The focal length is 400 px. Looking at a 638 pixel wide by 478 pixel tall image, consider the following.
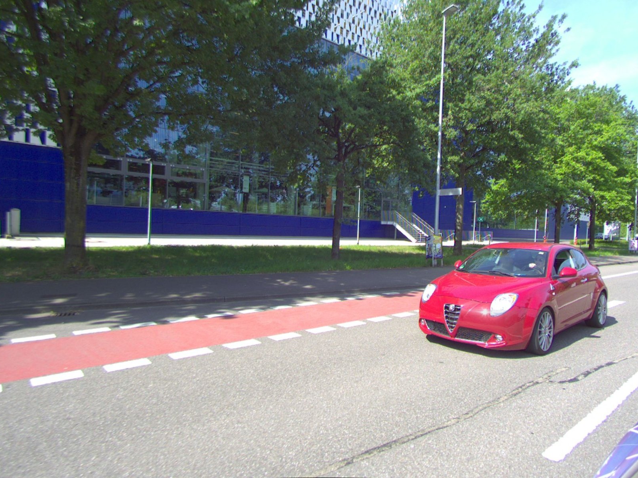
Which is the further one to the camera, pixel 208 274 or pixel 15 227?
pixel 15 227

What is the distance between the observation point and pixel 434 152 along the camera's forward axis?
1978 cm

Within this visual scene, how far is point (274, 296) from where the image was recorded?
9448 millimetres

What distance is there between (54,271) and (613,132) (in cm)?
3468

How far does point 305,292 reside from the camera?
9.89m

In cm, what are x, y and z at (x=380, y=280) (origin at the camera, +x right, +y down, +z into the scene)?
(189, 121, 1208)

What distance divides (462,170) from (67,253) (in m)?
20.8

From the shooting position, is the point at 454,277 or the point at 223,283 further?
the point at 223,283

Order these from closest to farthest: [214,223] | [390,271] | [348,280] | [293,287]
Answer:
[293,287] → [348,280] → [390,271] → [214,223]

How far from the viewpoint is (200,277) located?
11097 millimetres

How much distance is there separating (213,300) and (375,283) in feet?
15.5

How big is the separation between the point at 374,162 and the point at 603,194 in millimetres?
24894

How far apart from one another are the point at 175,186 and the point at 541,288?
4222 cm

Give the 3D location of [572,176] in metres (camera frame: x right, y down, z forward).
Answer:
(23.12, -5.48, 35.66)

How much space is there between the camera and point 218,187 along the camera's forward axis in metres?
41.5

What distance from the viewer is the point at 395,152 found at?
17105mm

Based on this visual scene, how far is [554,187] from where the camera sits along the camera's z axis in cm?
3017

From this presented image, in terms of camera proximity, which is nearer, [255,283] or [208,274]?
[255,283]

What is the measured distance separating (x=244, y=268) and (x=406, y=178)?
855 cm

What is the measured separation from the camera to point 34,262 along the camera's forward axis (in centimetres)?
1316

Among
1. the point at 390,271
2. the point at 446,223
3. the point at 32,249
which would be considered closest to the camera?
the point at 390,271

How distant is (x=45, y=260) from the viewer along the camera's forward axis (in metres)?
13.5

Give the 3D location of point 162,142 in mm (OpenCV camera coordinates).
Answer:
(-4701, -2817, 11966)
